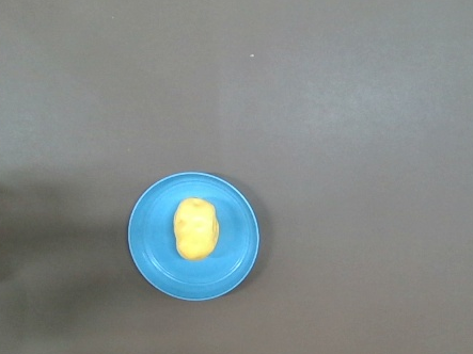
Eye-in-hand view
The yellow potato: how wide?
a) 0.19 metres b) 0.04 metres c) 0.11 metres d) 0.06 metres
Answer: d)
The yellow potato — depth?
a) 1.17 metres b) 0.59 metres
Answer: b)
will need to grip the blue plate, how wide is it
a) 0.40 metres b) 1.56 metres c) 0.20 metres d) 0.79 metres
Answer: c)
